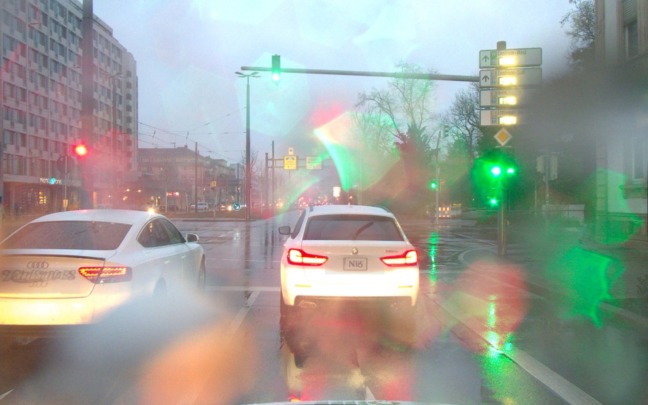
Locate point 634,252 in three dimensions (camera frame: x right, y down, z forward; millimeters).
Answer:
(8435, 1409, 15063)

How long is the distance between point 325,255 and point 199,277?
8.68ft

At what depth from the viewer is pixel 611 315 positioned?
25.1 feet

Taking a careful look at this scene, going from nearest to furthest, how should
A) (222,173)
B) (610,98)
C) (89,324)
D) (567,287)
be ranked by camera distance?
(89,324) → (567,287) → (610,98) → (222,173)

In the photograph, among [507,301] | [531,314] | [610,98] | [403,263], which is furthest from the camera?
[610,98]

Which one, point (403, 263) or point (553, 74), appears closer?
point (403, 263)

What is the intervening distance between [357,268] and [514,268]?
7.50m

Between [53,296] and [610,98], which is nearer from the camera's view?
[53,296]

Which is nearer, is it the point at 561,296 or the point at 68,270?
the point at 68,270

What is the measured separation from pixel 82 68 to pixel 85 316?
15591mm

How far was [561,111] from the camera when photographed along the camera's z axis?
15.9 m

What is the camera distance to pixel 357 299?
21.0 feet

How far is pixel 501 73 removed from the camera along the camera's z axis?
16.3m

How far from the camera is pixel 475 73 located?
16.3 meters

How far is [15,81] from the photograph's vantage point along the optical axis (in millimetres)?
69033

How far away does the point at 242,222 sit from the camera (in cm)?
4459

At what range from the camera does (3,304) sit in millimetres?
4955

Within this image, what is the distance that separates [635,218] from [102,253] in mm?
16085

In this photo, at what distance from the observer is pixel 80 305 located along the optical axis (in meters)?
4.99

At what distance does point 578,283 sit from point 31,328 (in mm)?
8662

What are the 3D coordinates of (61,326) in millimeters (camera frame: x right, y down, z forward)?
(-2415, 1093, 4909)

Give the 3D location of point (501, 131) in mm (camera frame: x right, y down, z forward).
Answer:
(5206, -1952, 16443)

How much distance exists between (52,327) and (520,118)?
14352mm
